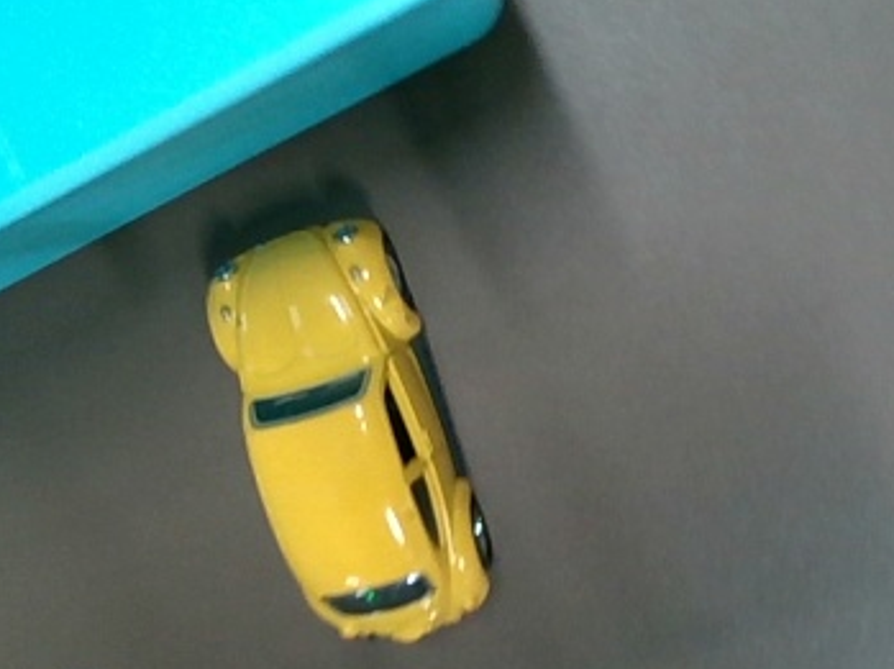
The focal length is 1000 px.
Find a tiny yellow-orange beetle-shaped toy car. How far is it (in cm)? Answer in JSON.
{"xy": [347, 426], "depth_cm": 22.8}
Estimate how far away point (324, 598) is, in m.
0.238
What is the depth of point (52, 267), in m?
0.266
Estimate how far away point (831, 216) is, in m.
0.237
